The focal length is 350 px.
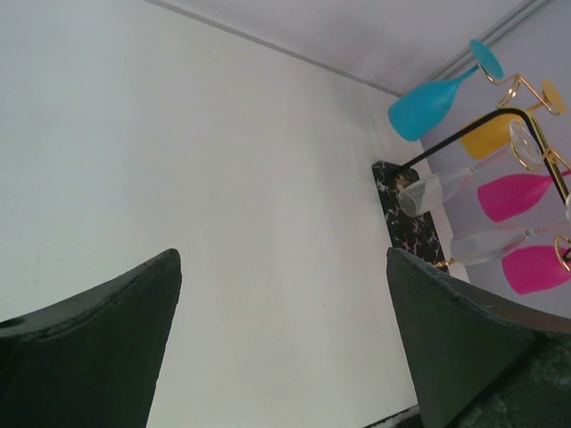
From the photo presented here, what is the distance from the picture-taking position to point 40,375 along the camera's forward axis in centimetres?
6.5

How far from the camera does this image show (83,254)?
38.0 cm

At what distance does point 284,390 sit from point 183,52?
1.784 ft

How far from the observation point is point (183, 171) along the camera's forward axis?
1.608ft

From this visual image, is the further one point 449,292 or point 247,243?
point 247,243

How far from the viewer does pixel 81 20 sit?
49.1 cm

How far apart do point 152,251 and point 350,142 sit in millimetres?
481

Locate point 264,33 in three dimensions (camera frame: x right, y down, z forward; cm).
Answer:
(-4.9, -37.4, 71.2)

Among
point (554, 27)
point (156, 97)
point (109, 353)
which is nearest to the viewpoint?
point (109, 353)

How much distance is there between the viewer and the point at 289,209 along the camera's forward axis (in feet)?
1.88

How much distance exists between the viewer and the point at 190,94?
0.55 metres

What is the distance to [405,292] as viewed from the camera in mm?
126

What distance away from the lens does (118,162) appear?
442 millimetres

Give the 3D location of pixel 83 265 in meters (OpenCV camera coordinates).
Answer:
(-0.224, 0.055, 0.376)

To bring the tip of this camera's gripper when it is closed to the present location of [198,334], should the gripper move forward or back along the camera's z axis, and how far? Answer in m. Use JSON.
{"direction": "forward", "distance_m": 0.267}

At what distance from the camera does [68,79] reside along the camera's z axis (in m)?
0.45

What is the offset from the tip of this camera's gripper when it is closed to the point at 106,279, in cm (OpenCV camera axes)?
(-20.0, 5.4, 23.5)

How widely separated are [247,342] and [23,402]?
0.41 m

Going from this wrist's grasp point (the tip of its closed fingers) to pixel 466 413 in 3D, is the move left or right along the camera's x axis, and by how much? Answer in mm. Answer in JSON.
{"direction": "right", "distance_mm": 46}

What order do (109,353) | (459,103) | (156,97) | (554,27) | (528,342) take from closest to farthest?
(528,342) < (109,353) < (156,97) < (554,27) < (459,103)

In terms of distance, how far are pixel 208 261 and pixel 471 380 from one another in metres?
0.41

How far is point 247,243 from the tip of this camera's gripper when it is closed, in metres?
0.36

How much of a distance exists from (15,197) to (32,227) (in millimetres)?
37

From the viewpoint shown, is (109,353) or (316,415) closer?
(109,353)

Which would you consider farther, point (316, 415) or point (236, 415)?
point (316, 415)

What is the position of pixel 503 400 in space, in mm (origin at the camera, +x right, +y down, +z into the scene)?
(45, 39, 71)

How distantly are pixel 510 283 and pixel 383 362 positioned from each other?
0.28 meters
